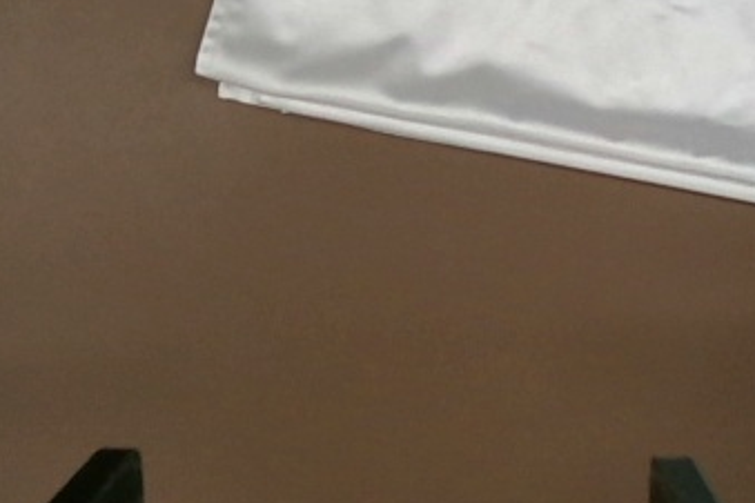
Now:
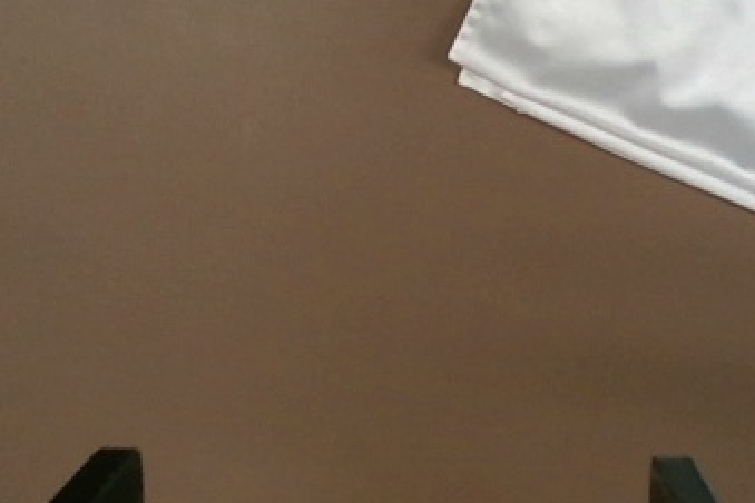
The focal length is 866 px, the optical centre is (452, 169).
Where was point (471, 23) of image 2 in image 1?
[211, 35]
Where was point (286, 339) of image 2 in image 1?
[104, 388]
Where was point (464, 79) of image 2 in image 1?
[223, 91]
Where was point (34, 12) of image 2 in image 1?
out of view
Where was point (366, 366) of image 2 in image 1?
[189, 399]
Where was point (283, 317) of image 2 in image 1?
[97, 366]
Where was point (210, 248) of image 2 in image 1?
[10, 312]
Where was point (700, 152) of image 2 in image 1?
[472, 114]
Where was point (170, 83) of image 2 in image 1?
out of view
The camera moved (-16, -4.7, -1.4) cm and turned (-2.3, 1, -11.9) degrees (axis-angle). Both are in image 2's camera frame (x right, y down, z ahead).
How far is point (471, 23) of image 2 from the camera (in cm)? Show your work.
Same point in image 1: (211, 35)
Lens distortion: small
Corrected for the turn = (211, 35) rotated by (2.3, -1, 11.9) degrees = (230, -50)
Disparity in x = 230 - 471 = -241 px
Pixels from centre = 230 - 452 = -222 px
Depth = (focal length * move right - pixels from centre * move ahead) / disparity = (866 * (-16) - (-222) * (-1.4)) / (-241) = (-13856 - 310.8) / (-241) = -14166.8 / (-241) = 58.8 cm
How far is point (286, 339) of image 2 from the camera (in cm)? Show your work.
Same point in image 1: (104, 388)
Lens distortion: small
Corrected for the turn = (104, 388) rotated by (2.3, -1, 11.9) degrees = (55, 275)
Disparity in x = 55 - 286 = -231 px
Pixels from centre = 55 - 452 = -397 px
Depth = (focal length * move right - pixels from centre * move ahead) / disparity = (866 * (-16) - (-397) * (-1.4)) / (-231) = (-13856 - 555.8) / (-231) = -14411.8 / (-231) = 62.4 cm
